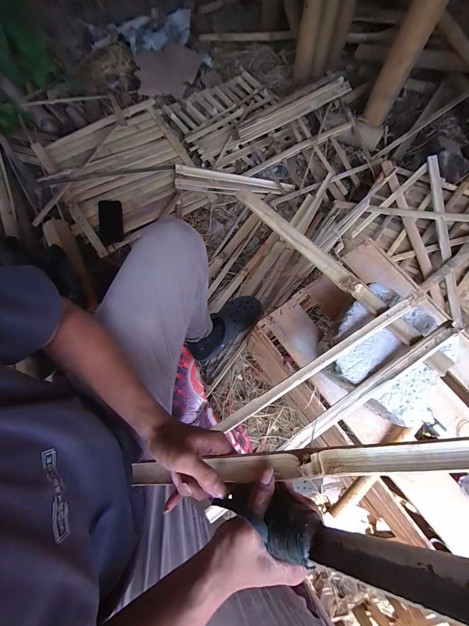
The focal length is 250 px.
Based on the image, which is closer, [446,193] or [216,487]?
[216,487]

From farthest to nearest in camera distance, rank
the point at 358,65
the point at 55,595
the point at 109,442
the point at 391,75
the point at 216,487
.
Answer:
the point at 358,65 → the point at 391,75 → the point at 109,442 → the point at 216,487 → the point at 55,595

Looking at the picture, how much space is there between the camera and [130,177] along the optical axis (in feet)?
3.13

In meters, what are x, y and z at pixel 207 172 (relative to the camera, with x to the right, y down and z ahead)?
(-0.110, -0.565, 1.006)

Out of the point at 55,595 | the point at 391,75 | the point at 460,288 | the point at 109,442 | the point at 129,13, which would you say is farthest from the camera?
the point at 129,13

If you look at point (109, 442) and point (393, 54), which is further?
point (393, 54)

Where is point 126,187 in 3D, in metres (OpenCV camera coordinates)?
(-0.406, -0.473, 0.944)

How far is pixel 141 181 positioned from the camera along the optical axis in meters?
0.96

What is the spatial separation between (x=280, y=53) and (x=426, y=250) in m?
1.25

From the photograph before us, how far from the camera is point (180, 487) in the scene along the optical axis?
29.9 cm

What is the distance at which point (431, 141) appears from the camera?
3.635 ft

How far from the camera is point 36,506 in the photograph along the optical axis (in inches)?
8.16

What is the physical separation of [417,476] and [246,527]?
40.9 cm

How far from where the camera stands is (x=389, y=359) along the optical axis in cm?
43.5

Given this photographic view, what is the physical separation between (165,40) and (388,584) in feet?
6.37

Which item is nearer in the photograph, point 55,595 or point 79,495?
point 55,595

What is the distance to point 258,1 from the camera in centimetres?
145.4

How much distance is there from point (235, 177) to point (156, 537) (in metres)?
1.11

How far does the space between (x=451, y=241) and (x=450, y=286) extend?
16.0 cm

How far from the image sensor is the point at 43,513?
211 mm

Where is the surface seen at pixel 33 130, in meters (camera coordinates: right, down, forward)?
(-0.815, -0.741, 1.017)

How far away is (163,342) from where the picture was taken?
45.6 centimetres

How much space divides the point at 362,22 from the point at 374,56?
0.18m
